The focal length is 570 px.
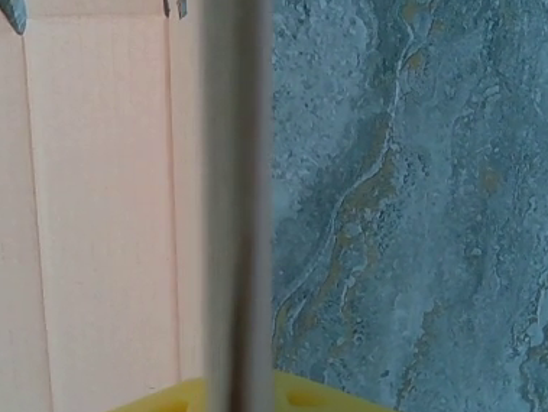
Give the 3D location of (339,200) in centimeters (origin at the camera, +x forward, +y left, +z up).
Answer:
(17.9, -2.0, 0.2)

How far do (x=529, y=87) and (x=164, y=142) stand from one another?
121mm

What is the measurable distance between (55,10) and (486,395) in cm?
19.1

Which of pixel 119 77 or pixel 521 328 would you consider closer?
pixel 119 77

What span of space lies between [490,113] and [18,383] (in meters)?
0.168

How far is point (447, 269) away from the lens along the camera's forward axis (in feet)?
0.640

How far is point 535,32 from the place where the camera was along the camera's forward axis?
0.186m

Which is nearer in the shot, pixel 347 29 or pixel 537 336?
pixel 347 29

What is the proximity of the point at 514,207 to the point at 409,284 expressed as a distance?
0.045 meters

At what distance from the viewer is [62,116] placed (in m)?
0.146

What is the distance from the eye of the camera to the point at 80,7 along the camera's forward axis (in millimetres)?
141

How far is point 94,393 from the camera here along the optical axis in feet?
0.544

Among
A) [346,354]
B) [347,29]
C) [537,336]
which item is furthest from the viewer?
[537,336]

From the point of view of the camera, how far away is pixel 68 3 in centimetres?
14.0

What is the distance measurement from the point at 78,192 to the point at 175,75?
0.042 metres

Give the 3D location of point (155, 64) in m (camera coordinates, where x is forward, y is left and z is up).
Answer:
(0.149, 0.032, 0.038)

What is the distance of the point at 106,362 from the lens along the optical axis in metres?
0.165

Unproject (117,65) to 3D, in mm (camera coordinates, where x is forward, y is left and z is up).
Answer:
(147, 42, 38)

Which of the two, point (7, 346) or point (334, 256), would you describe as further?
point (334, 256)

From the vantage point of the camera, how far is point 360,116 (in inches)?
6.89

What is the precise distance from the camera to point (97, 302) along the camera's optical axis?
0.160m

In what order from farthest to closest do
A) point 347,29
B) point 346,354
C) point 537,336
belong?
point 537,336
point 346,354
point 347,29

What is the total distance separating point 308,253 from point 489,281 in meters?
0.067
